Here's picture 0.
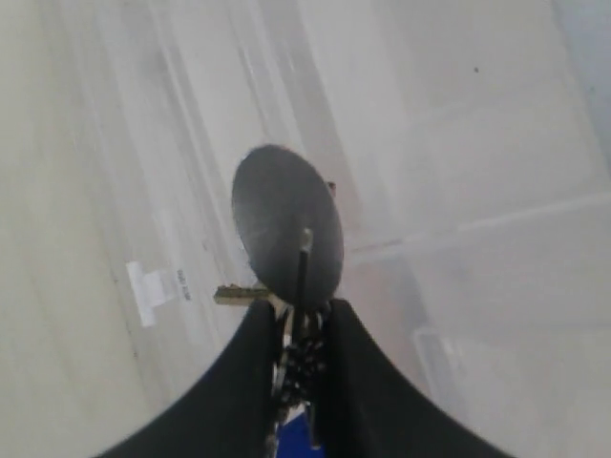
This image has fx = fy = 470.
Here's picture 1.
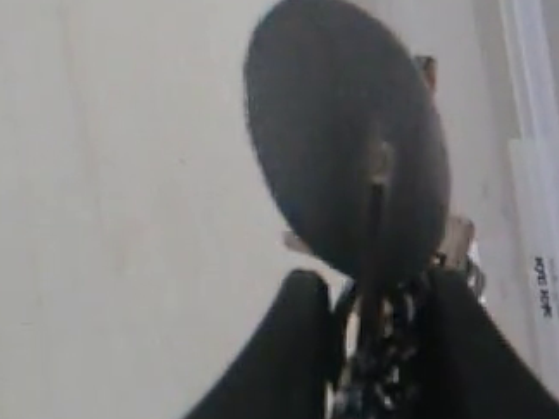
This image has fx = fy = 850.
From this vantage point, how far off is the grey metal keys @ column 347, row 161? I'd say 10.6 cm.
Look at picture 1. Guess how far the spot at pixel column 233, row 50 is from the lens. That's 21.9 cm.
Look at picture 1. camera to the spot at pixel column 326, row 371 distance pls 10.7 cm.
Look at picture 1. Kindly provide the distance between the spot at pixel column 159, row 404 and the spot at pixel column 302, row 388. Just about 12.8 cm.
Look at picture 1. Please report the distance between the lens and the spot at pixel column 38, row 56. Around 19.8 cm.
